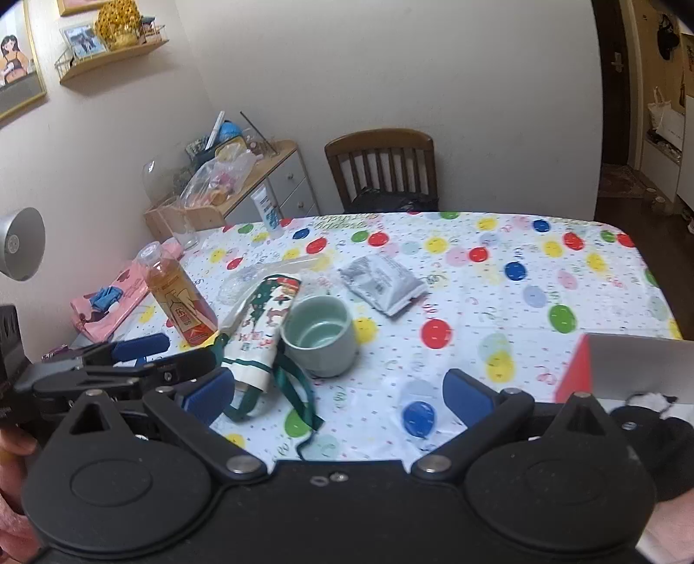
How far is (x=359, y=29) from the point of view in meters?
0.854

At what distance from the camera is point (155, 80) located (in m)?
0.878

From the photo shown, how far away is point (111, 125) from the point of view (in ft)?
2.456

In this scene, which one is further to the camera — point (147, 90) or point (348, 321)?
point (147, 90)

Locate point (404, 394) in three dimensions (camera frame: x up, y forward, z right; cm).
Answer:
(-11.2, 35.6, 7.3)

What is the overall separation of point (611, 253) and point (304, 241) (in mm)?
604

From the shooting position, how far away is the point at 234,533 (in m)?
0.039

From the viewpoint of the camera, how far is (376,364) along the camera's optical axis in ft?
1.307

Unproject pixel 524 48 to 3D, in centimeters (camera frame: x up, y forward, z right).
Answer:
(85.4, 72.7, 63.2)

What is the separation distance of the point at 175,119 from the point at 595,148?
1.651 meters

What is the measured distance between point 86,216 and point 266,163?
687 millimetres

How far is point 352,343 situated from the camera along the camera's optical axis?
382 mm

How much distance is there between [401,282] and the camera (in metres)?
0.449

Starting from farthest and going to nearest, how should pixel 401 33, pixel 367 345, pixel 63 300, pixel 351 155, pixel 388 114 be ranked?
pixel 351 155 → pixel 388 114 → pixel 401 33 → pixel 63 300 → pixel 367 345

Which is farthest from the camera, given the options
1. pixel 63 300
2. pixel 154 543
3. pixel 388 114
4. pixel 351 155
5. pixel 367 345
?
pixel 351 155

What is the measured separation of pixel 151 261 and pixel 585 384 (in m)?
0.539

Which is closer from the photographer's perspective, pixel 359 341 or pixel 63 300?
pixel 359 341

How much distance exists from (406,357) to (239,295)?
1.103ft

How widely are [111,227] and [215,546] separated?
107.9cm

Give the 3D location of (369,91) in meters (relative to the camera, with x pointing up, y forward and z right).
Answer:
(0.759, 1.026, 0.106)

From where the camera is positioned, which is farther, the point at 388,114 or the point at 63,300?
the point at 388,114

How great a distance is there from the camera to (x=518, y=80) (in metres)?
0.822

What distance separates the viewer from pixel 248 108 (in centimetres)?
117.1
